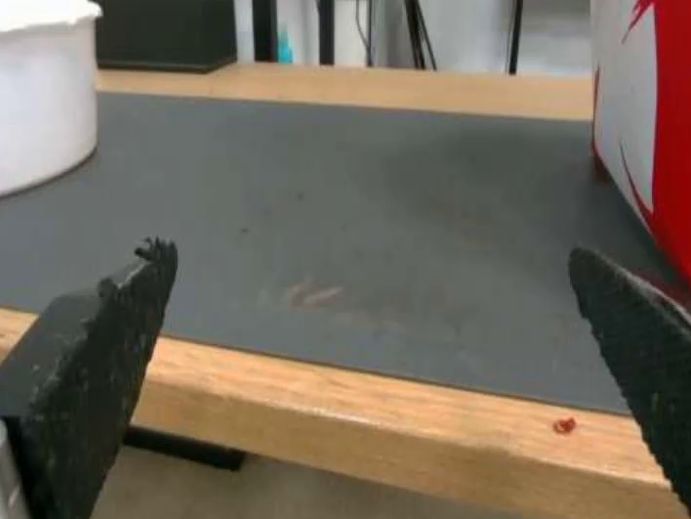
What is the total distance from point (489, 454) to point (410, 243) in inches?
5.32

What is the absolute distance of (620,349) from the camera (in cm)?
10.5

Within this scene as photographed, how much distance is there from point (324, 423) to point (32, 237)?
24.5 centimetres

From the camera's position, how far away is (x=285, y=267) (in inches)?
10.84

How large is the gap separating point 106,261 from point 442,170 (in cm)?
25.9

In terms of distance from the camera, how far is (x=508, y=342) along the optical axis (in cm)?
22.5

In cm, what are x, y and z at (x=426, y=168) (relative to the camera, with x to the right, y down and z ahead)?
(6.8, -5.7, 40.0)

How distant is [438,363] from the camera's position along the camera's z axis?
0.21 m

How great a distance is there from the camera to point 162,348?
8.80 inches

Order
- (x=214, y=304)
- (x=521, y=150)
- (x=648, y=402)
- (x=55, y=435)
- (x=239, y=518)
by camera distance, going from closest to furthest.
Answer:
1. (x=55, y=435)
2. (x=648, y=402)
3. (x=214, y=304)
4. (x=521, y=150)
5. (x=239, y=518)

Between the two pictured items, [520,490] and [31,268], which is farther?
[31,268]

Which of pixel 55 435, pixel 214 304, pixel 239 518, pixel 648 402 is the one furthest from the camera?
pixel 239 518

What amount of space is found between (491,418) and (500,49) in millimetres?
2958

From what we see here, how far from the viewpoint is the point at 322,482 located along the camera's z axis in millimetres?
1168

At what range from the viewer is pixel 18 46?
31.3cm

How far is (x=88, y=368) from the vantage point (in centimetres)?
8.3

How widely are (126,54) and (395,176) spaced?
58.1 cm

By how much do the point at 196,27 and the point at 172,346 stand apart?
0.60m

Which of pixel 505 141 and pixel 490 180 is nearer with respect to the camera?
pixel 490 180

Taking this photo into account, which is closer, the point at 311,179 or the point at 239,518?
the point at 311,179

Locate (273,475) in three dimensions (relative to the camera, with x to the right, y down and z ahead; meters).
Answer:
(-0.177, 0.401, 1.182)

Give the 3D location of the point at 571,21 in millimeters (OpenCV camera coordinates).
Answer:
(1280, -1012, 2714)

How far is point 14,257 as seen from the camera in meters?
0.30
